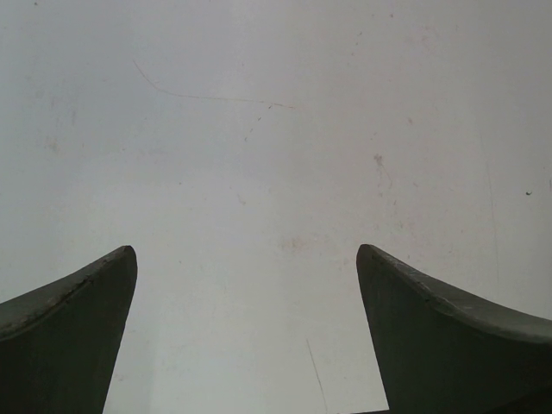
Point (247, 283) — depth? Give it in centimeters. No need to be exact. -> Around 35cm
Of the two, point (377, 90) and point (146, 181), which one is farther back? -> Point (377, 90)
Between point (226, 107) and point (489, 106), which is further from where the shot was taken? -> Point (489, 106)
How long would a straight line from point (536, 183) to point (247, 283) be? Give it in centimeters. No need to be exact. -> Around 43cm
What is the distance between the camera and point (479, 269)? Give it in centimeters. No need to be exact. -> Around 46cm
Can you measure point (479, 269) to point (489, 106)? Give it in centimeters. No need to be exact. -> Around 22cm
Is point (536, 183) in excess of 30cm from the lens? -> Yes
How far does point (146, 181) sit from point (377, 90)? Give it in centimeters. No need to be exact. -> Around 28cm
